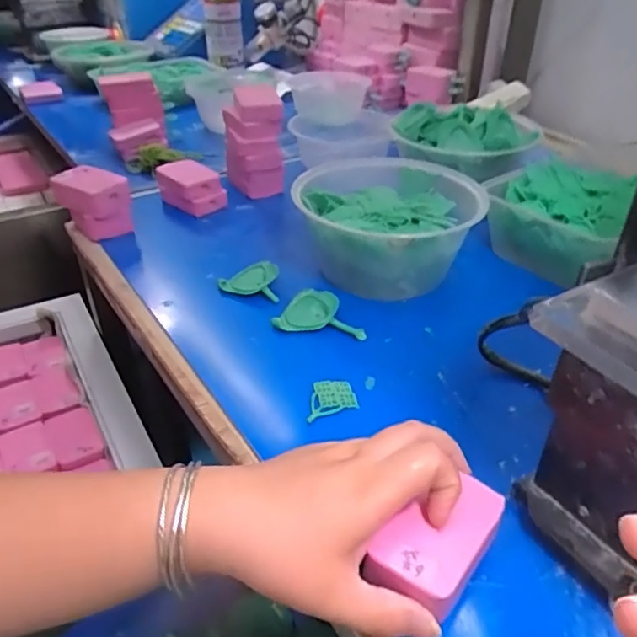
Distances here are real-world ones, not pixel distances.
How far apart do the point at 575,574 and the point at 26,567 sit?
26.8cm

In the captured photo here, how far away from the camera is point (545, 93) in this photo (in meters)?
0.896

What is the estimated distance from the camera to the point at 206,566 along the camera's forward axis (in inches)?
10.48

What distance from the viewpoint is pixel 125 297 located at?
0.507 metres

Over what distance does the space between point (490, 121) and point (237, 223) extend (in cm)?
29.5

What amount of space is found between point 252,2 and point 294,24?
0.338 ft

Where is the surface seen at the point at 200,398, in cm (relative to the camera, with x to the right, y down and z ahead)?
(-8.3, 5.6, 40.7)

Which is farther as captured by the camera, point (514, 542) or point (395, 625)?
point (514, 542)

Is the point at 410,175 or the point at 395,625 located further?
the point at 410,175

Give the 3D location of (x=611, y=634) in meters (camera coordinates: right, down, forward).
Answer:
(0.137, 0.148, 0.273)

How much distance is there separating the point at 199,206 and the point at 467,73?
51.8 centimetres

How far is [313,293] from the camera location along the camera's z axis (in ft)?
1.595

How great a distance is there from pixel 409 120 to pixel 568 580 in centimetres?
50.2

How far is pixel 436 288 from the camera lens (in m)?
0.507

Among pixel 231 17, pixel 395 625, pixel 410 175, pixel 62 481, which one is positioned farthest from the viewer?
pixel 231 17

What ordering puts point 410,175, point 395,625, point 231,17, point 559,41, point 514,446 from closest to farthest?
point 395,625 → point 514,446 → point 410,175 → point 559,41 → point 231,17

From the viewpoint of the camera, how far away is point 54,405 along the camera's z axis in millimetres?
629

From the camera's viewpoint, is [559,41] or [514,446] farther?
[559,41]

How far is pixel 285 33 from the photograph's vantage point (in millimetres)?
1112

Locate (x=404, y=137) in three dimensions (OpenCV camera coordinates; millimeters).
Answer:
(97, -203, 652)

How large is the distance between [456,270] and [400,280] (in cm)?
7.8

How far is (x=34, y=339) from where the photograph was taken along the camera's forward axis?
73.6 centimetres

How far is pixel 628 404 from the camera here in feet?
0.830
